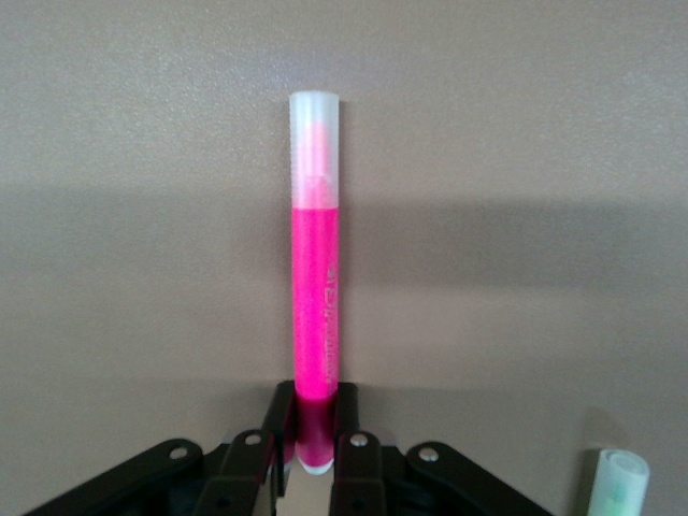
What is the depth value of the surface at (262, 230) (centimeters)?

14.4 centimeters.

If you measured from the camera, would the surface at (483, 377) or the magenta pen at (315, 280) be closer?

The magenta pen at (315, 280).

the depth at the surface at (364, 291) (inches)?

5.8 inches.

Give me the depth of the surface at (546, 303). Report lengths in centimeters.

14.5 centimeters.

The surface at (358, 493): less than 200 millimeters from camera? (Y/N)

Y.

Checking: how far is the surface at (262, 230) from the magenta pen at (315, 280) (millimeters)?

29 millimeters.

